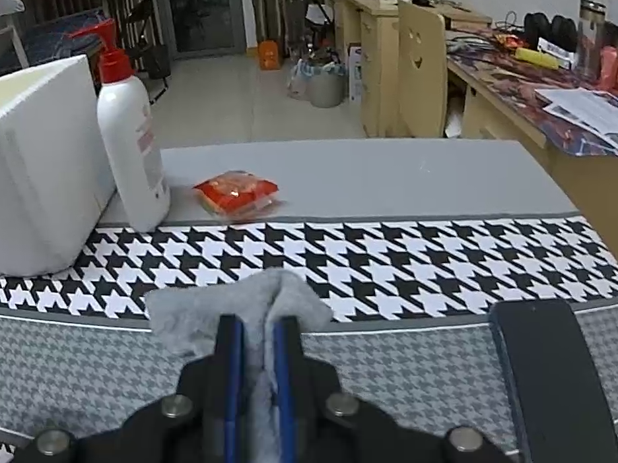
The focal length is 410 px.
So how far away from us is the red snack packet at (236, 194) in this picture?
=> 38.0 cm
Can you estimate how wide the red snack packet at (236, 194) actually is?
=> 6.4 cm
